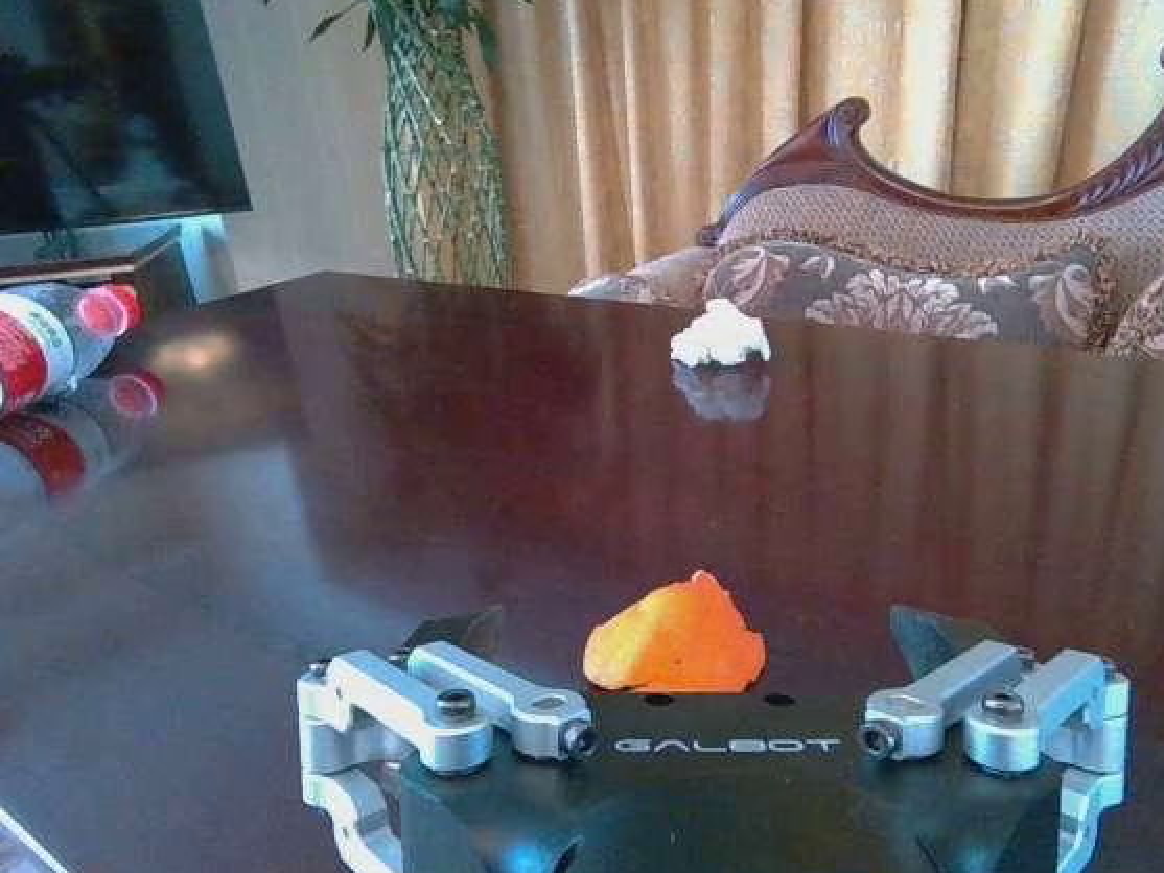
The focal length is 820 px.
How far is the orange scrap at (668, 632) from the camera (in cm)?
23.3
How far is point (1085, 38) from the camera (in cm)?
179.9
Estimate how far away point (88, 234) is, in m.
2.21
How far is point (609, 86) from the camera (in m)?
2.46
